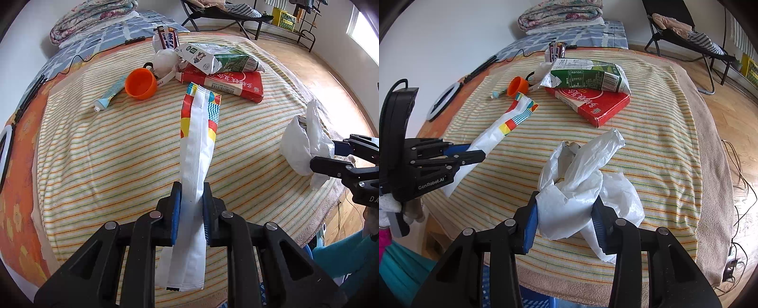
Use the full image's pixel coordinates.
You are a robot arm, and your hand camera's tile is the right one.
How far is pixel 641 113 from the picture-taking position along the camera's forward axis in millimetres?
199

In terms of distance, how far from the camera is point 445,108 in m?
0.447

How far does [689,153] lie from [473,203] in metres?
0.325

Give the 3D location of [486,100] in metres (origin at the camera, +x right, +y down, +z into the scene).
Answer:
(-0.198, -0.143, 0.309)

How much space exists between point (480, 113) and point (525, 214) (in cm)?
30.2

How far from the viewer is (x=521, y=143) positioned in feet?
0.701

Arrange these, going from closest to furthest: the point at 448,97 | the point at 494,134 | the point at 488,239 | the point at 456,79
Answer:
the point at 488,239, the point at 494,134, the point at 448,97, the point at 456,79

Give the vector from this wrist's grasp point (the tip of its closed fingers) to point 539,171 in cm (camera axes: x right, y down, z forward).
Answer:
(-3.4, -1.9, 5.3)

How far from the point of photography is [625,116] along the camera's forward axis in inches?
7.96

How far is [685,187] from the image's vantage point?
0.427 ft

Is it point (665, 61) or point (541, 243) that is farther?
point (665, 61)

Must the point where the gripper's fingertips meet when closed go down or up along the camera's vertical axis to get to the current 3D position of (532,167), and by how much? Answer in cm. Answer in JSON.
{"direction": "up", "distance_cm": 2.3}

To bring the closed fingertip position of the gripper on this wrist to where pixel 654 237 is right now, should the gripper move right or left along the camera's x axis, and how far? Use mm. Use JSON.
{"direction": "right", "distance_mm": 49}

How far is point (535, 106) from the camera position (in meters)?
0.201

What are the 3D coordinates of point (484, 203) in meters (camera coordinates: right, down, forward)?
(-0.115, 0.065, 0.177)

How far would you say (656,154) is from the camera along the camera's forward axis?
0.536 ft

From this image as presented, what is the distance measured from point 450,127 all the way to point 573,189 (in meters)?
0.392

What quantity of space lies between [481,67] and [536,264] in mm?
783

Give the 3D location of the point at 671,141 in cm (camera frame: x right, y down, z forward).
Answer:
(14.9, -2.3, 16.6)

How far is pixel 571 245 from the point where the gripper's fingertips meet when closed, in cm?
5.7

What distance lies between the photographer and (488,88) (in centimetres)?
34.8

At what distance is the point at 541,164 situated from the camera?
0.187m

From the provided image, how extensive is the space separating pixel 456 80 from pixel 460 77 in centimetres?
4.1

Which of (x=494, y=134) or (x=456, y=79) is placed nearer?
(x=494, y=134)

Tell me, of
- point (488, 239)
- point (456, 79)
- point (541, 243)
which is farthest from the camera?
point (456, 79)

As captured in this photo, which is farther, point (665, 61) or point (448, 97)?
point (448, 97)

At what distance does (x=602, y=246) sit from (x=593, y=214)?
0.029 metres
